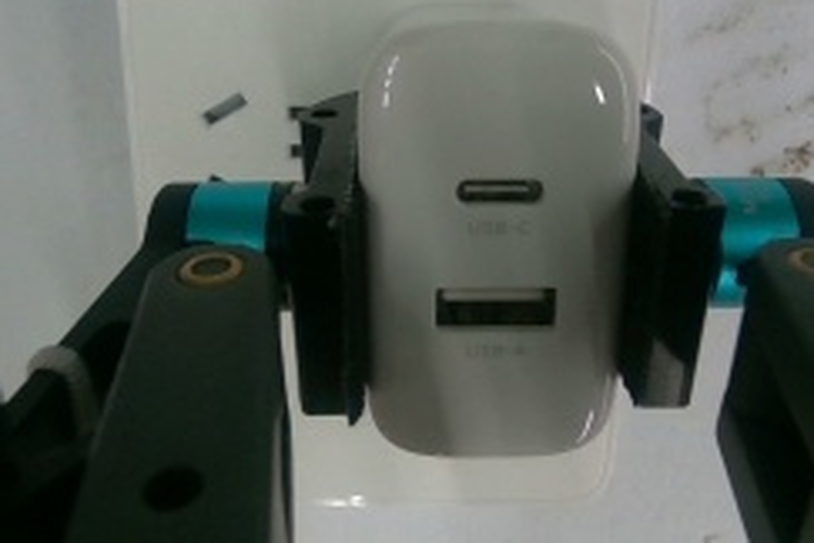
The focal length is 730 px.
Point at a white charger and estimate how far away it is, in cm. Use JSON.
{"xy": [497, 118], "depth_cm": 8.2}
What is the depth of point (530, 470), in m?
0.137
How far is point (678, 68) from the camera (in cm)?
14.7
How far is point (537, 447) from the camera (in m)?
0.095
